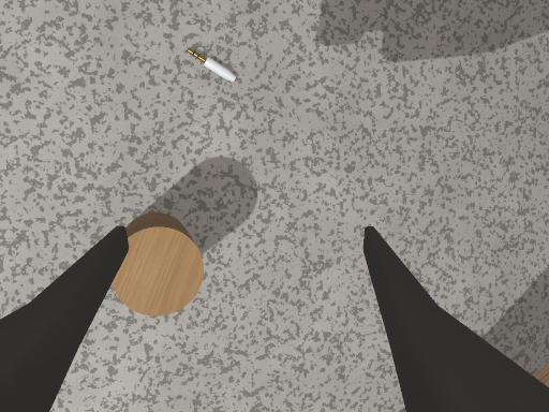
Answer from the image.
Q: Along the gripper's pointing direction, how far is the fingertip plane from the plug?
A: ~8.3 in
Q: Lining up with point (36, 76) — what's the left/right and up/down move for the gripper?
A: Left 5.7 in, then up 0.4 in
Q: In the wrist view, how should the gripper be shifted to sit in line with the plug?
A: Left 1.4 in, then up 0.5 in
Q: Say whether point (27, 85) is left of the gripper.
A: Yep
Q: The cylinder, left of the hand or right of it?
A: Left
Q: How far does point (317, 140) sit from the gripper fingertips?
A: ~9.0 in
